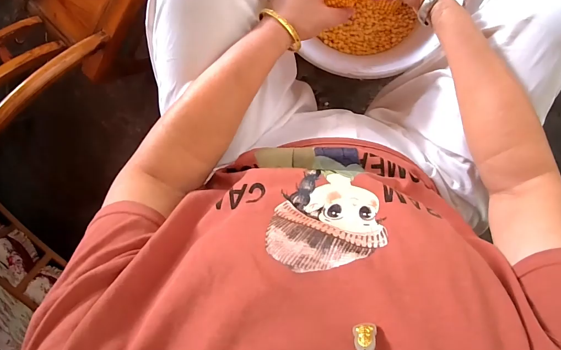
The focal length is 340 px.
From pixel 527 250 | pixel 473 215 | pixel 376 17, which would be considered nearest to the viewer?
pixel 527 250

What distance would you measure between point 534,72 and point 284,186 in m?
0.309

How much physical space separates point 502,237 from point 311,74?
0.752 m

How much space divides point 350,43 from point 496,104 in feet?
1.407

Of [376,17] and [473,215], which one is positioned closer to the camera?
[473,215]

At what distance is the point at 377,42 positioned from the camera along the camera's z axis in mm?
647

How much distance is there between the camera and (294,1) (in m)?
0.343

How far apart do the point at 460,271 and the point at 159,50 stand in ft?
1.321

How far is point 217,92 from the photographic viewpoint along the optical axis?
1.117 feet

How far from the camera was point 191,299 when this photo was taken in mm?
201

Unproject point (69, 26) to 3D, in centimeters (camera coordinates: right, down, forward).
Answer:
(-47.5, -30.4, 58.9)

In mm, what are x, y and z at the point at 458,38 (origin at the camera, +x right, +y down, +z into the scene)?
(189, -142, 303)

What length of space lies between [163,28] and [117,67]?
0.358 meters

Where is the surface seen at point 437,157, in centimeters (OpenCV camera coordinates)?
(19.3, -1.8, 38.5)

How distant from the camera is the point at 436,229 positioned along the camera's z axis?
244 millimetres

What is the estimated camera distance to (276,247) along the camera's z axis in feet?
0.777

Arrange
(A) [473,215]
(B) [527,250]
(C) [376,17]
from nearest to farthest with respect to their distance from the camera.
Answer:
(B) [527,250] < (A) [473,215] < (C) [376,17]

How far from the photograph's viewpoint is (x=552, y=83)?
0.975 ft

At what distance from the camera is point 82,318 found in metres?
0.179

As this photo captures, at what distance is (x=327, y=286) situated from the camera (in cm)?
21.4

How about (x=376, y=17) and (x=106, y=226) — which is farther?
(x=376, y=17)

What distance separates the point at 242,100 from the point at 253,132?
7.0 cm
